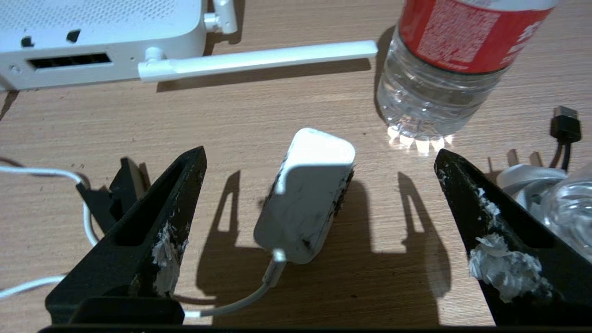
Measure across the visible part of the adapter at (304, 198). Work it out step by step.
Real size ≈ 5.2 cm
Edge pixels: (281, 250), (333, 135)
Size in the image = √((333 - 281)² + (250 - 135)²) = 126 px
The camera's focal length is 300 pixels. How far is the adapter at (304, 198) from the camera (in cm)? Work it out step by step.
Depth = focal length × real size / size in the image = 300 × 5.2 / 126 = 12.4 cm
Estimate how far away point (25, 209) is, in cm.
17.5
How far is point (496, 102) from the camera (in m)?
0.215
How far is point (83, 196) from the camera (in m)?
0.156
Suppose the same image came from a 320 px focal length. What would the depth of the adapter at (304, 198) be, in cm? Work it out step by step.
Depth = focal length × real size / size in the image = 320 × 5.2 / 126 = 13.2 cm
